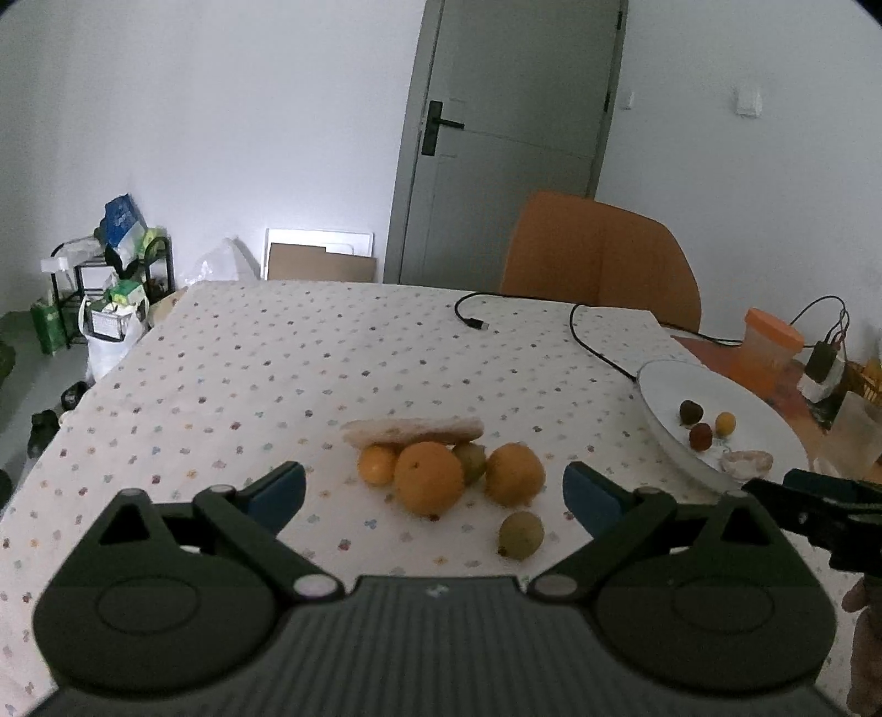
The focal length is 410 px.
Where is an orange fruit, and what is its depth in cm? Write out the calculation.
Pixel: (430, 481)
Endpoints: (425, 441), (432, 515)
Size in pixels = √((432 − 425)² + (515 − 441)²) = 74 px
True size ≈ 4.3 cm
Depth = focal length × true size / size in pixels = 410 × 4.3 / 74 = 23.8 cm
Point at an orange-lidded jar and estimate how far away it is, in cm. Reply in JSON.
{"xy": [773, 342], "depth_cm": 40.8}
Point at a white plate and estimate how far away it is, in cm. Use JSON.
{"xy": [666, 384], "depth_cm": 37.2}
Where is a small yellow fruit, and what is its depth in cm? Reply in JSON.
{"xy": [724, 427], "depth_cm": 33.3}
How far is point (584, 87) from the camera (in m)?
1.392
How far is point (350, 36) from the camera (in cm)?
119.2
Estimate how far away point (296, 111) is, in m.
1.323
